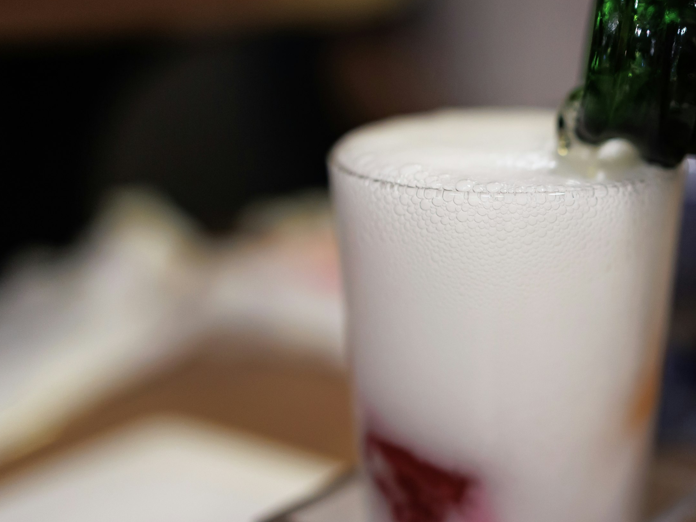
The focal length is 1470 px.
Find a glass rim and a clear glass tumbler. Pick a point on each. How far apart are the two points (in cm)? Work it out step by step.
Glass rim: pixel (510, 191), depth ≈ 24.9 cm
Clear glass tumbler: pixel (500, 342), depth ≈ 25.6 cm
Offset in the image plane ≈ 2.6 cm
Depth offset = 25.6 − 24.9 = 0.7 cm
Total distance = √(offset in the image plane² + depth offset²) = √(2.6² + 0.7²) = 2.7 cm
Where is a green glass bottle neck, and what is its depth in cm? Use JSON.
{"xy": [667, 53], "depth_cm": 24.9}
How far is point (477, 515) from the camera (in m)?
0.270
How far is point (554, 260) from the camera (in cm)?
25.3
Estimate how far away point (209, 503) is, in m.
0.375
